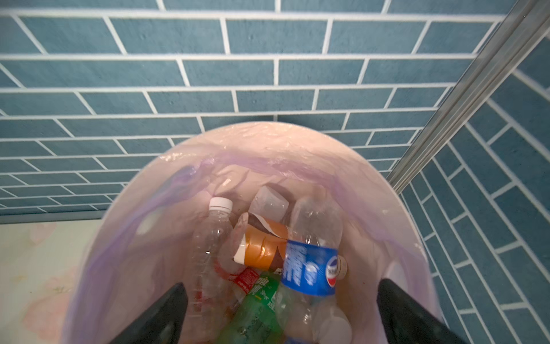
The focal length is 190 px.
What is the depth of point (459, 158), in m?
0.344
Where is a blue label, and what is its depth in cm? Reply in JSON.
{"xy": [310, 265], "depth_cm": 20.0}
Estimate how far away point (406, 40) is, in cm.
25.7
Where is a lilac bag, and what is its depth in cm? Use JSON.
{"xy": [237, 158], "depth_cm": 26.2}
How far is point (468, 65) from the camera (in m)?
0.290
